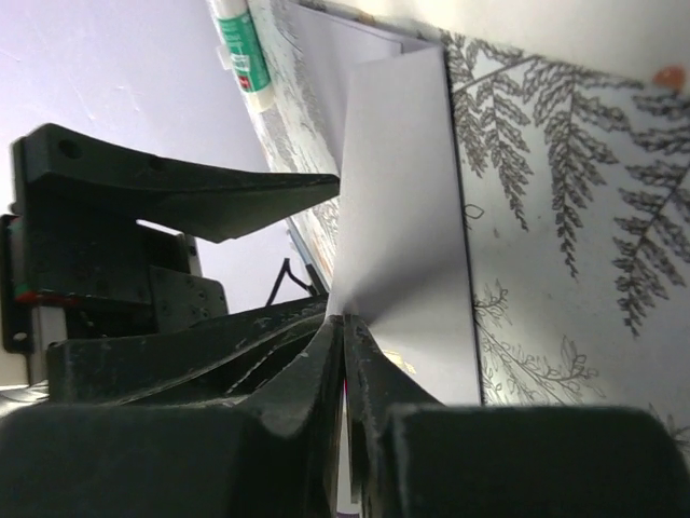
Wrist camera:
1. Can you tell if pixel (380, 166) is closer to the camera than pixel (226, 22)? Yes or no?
yes
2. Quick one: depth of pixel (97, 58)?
It's 64.8 cm away.
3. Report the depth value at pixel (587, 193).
Around 6.5 cm.
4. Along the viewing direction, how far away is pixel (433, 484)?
I'd estimate 3.0 cm.
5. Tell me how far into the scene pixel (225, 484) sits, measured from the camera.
3.0 cm from the camera.
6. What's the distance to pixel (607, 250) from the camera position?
6.5 cm, roughly.
